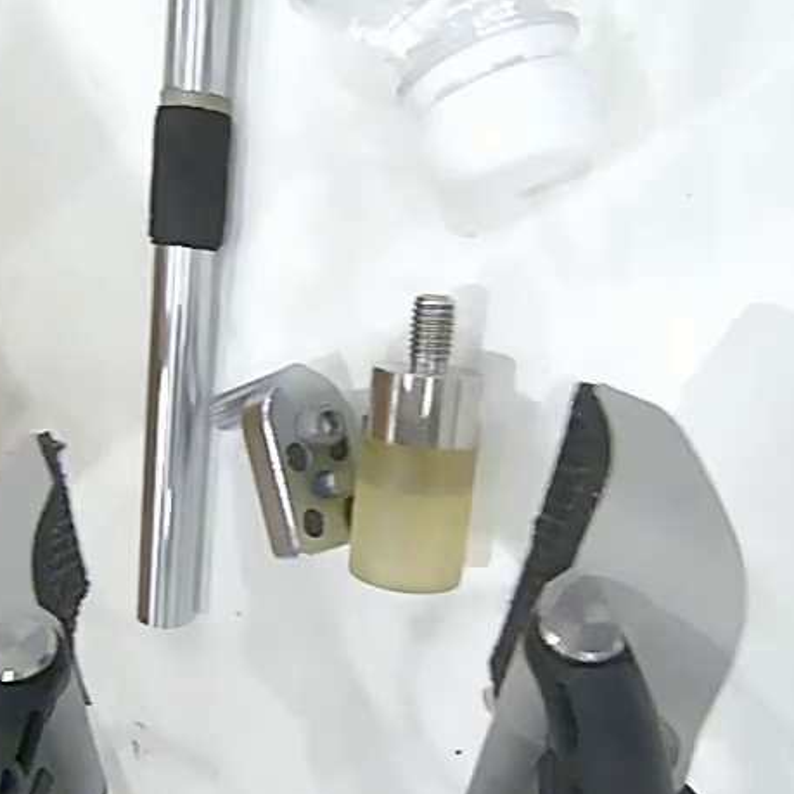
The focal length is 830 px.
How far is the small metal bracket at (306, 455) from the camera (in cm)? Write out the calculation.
Actual size ≈ 4.3 cm
Edge pixels: (282, 370), (333, 551)
Size in pixels = √((333 - 282)² + (551 - 370)²) = 188 px
Depth = focal length × actual size / size in pixels = 830 × 4.3 / 188 = 19.0 cm
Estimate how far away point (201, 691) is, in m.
0.241
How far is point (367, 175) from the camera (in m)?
0.188
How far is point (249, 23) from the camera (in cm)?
20.0
